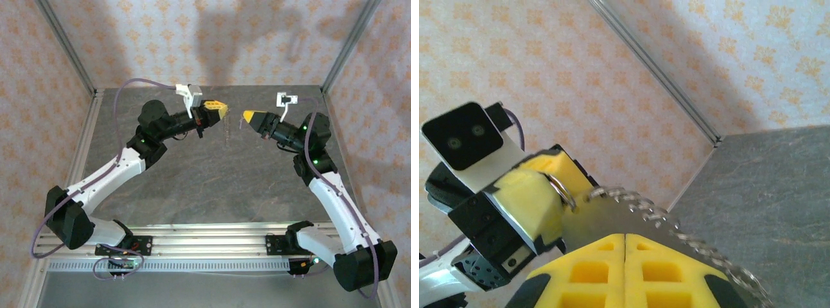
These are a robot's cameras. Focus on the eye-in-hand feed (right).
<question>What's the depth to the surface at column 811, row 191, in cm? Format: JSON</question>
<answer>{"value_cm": 50}</answer>
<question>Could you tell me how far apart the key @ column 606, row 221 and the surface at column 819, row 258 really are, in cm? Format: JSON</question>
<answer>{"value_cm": 44}</answer>
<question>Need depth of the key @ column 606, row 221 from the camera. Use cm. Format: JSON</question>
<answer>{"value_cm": 14}</answer>
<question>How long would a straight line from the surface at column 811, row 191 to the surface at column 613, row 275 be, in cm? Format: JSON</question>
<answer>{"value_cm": 57}</answer>
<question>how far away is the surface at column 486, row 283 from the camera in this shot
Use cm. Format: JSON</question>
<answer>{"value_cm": 29}</answer>
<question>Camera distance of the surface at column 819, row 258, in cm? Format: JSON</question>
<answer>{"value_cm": 40}</answer>
